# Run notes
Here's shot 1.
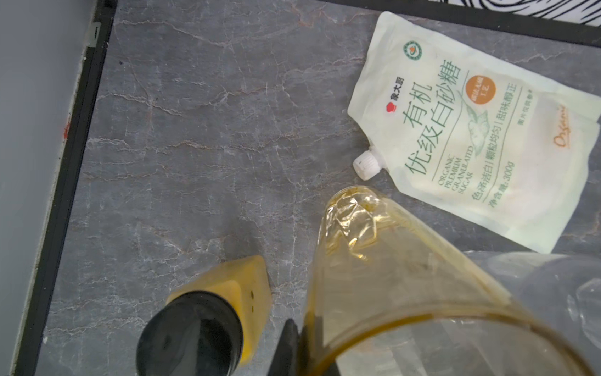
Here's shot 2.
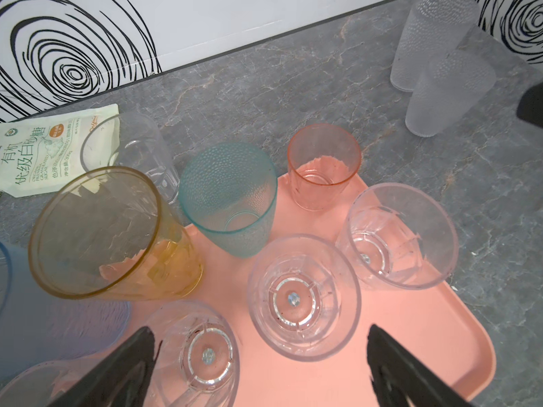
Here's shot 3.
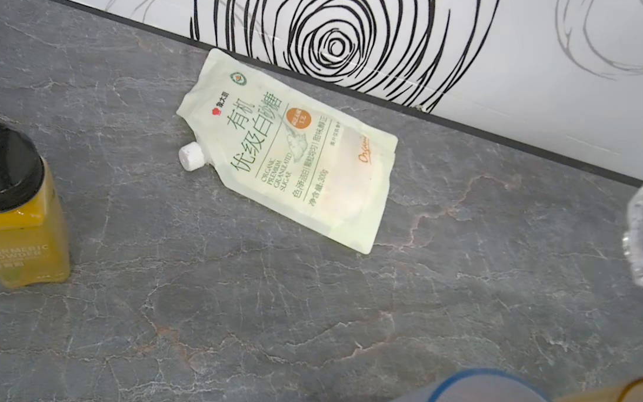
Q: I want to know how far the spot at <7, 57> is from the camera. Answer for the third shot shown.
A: ~31.7 cm.
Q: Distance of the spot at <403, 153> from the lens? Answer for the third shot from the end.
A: ~20.2 cm.
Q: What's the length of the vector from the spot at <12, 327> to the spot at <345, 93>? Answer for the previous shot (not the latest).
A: ~44.2 cm.
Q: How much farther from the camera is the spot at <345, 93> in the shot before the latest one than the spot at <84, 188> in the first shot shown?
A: 16.6 cm.
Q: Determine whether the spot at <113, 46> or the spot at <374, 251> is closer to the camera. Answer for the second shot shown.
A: The spot at <374, 251>.
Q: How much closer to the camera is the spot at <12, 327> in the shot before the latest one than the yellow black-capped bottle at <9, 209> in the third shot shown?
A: 4.5 cm.
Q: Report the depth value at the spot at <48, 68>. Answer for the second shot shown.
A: ~37.9 cm.
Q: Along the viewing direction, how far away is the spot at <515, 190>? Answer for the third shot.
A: ~49.2 cm.
